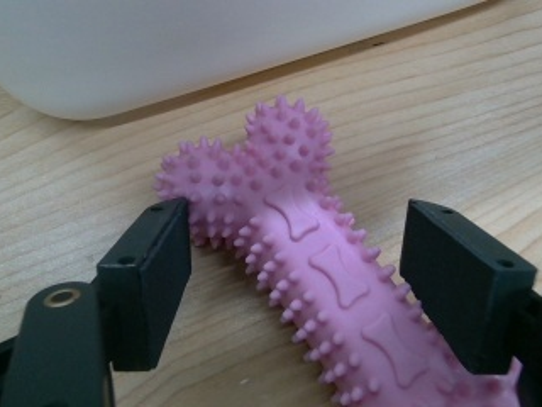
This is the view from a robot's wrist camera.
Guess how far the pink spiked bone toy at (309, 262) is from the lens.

0.087 metres

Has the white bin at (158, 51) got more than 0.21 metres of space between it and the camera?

no

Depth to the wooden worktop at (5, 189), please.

0.131 metres

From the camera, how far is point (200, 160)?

0.101 metres

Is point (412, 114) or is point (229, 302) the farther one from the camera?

point (412, 114)

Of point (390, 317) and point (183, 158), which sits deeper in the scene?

point (183, 158)

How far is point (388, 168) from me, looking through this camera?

0.140 metres

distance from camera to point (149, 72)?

0.124 metres

